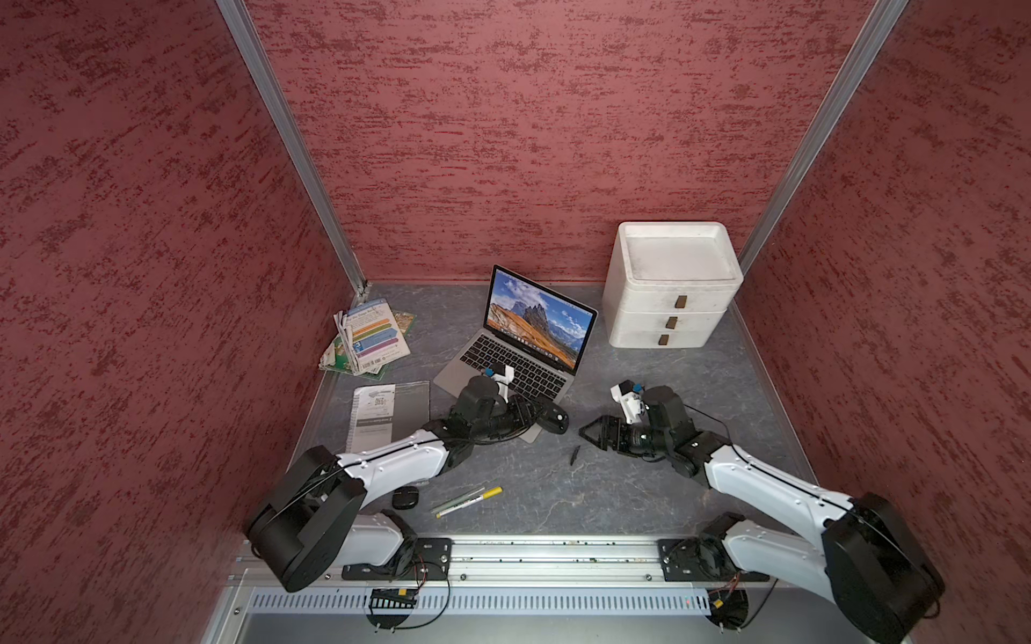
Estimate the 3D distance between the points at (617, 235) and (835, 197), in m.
0.474
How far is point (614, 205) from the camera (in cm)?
105.5
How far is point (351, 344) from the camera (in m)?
1.059
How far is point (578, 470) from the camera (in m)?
0.863
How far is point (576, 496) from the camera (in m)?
0.829
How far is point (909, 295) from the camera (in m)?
0.692
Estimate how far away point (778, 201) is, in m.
1.013
